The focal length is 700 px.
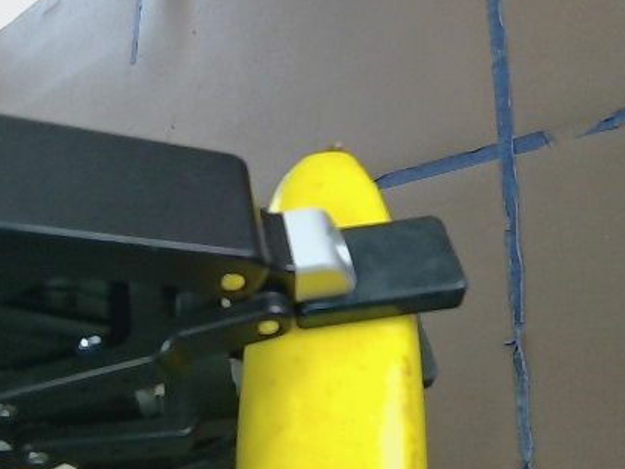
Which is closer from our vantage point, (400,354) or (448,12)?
(400,354)

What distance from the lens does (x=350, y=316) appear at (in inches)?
5.60

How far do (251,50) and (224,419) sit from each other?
469mm

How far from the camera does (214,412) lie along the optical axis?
0.165m

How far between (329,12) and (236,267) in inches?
17.57

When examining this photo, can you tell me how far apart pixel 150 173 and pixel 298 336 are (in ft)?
0.147

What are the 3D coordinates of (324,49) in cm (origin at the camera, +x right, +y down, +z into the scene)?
(0.9, -14.1, 53.3)

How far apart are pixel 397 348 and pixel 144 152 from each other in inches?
2.51

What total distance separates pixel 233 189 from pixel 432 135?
33.0cm

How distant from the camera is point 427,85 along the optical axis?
0.459 metres

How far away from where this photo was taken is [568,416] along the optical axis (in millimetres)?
356

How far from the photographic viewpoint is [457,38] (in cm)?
45.2

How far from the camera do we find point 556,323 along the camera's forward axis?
371mm

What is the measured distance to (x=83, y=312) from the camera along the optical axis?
0.453 ft

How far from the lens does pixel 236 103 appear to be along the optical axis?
23.19 inches

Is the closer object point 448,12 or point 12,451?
point 12,451

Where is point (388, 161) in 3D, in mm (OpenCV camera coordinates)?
(50, -49, 468)

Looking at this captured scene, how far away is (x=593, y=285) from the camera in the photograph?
1.191 feet

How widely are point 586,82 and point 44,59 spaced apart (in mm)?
708

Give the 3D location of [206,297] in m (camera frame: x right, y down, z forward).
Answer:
(-0.021, 0.012, 0.135)

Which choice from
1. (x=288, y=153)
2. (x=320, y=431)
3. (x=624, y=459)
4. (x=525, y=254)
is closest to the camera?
(x=320, y=431)

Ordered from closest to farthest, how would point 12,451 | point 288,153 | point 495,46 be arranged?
point 12,451
point 495,46
point 288,153

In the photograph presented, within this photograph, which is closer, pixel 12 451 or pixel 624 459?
pixel 12 451
